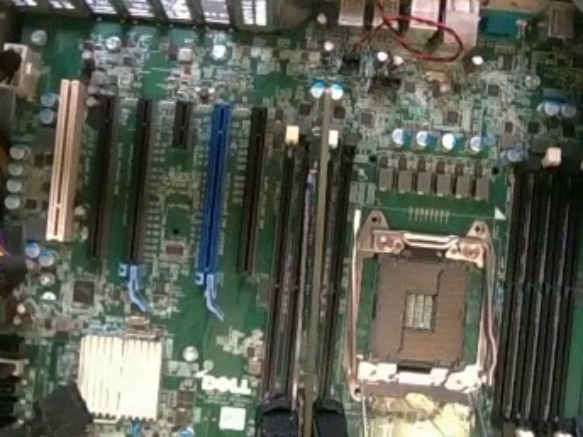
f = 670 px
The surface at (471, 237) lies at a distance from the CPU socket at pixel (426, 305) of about 4 cm.
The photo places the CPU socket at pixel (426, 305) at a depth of 36 cm.
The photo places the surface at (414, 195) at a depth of 37 cm.
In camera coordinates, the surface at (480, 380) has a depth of 36 cm.
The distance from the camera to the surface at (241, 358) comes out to 36 cm.
